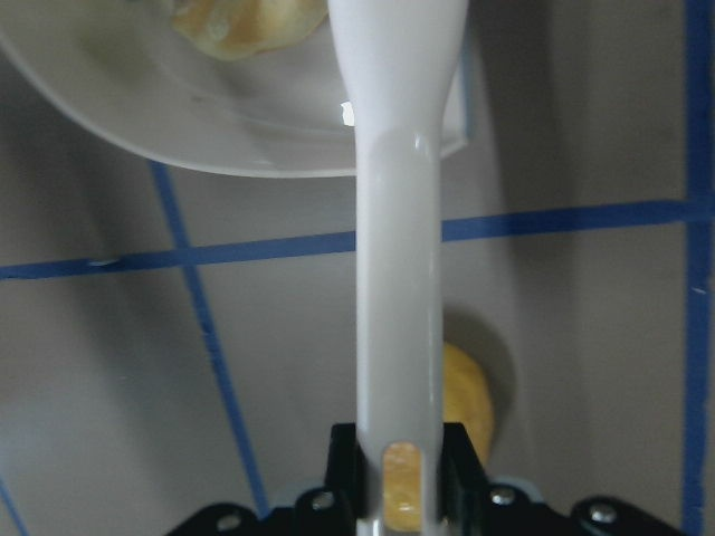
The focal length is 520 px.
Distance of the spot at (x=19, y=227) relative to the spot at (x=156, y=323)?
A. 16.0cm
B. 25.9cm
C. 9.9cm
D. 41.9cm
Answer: C. 9.9cm
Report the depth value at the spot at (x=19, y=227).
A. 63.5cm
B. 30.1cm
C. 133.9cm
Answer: B. 30.1cm
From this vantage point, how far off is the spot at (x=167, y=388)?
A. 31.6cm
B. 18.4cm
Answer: A. 31.6cm
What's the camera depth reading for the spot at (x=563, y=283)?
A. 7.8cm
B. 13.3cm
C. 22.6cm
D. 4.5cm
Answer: C. 22.6cm
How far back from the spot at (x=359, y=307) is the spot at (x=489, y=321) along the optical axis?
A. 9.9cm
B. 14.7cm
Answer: A. 9.9cm
